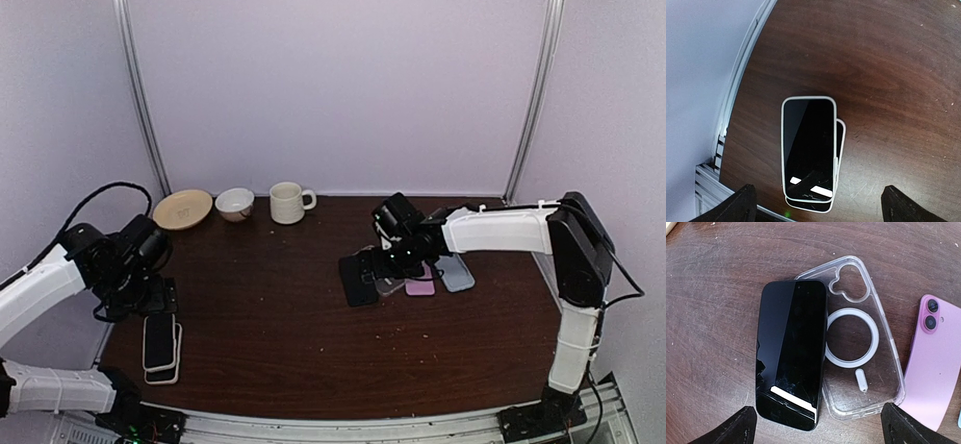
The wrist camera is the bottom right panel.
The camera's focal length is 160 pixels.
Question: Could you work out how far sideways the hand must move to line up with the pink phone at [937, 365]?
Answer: Maybe 12.3 centimetres to the right.

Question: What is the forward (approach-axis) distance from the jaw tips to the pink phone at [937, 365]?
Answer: Something like 3.7 centimetres.

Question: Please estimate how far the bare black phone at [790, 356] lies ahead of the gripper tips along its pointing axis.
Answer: Around 5.7 centimetres to go.

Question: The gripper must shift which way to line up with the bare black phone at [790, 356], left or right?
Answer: The bare black phone at [790, 356]? left.

